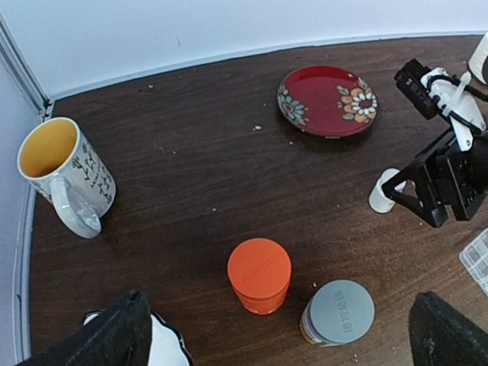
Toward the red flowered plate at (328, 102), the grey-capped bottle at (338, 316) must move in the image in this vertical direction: up.
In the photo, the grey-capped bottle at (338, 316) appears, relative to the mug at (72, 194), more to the right.
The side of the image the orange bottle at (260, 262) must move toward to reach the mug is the left.
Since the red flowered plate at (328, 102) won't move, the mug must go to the right in the image to meet it.
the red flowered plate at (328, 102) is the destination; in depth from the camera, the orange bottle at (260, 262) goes farther
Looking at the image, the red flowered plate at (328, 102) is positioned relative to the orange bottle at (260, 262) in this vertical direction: up.
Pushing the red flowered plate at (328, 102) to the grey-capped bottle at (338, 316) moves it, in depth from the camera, closer
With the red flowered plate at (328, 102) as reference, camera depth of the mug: closer.
